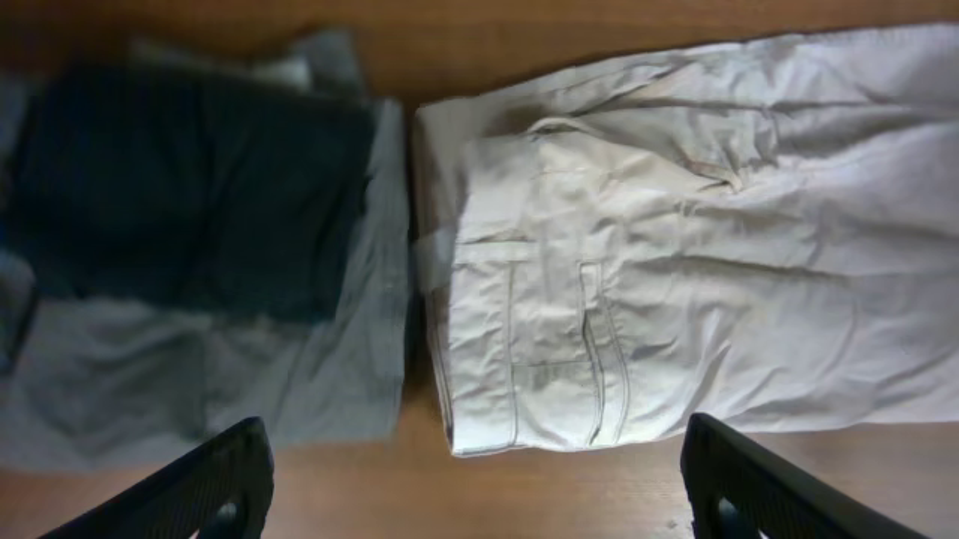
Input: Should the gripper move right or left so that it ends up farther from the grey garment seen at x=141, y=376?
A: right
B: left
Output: A
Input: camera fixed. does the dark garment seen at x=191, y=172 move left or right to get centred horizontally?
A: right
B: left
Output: A
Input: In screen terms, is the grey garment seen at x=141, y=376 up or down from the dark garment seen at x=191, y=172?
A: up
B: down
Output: B
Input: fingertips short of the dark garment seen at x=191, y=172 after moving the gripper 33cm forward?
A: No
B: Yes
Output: A
